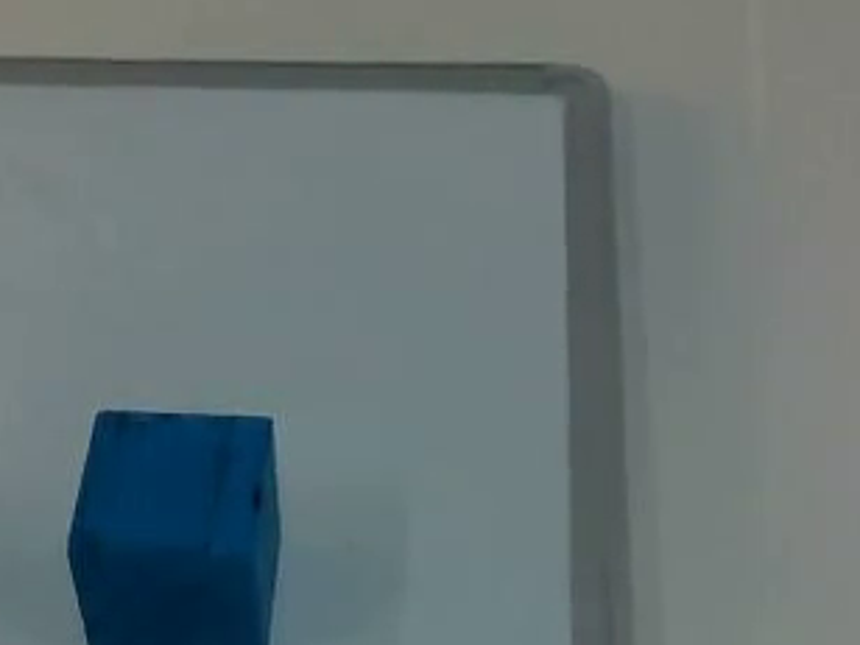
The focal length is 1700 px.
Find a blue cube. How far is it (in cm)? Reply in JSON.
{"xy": [177, 540], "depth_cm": 43.2}
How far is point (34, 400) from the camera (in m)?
0.540
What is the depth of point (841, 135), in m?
0.616
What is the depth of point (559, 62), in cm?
65.4
